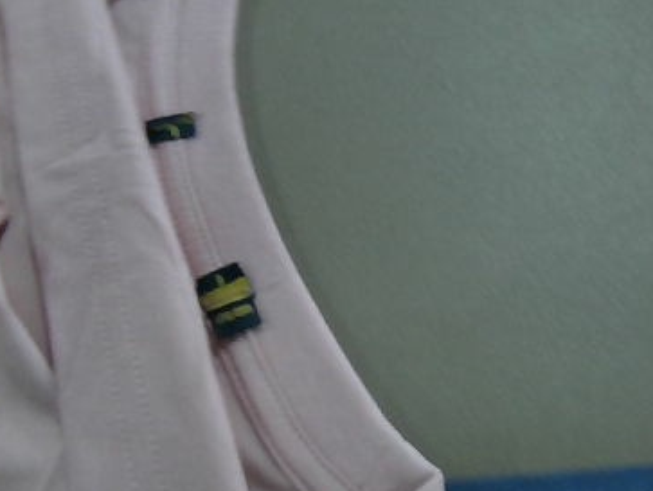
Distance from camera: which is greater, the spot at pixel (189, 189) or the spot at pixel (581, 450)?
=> spot at pixel (189, 189)
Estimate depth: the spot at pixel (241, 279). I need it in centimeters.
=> 19.9
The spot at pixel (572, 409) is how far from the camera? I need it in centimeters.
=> 18.7
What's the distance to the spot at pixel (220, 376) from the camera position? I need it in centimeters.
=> 18.8
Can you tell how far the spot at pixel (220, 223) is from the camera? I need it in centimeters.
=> 20.7
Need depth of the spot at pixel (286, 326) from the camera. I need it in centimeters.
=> 19.3
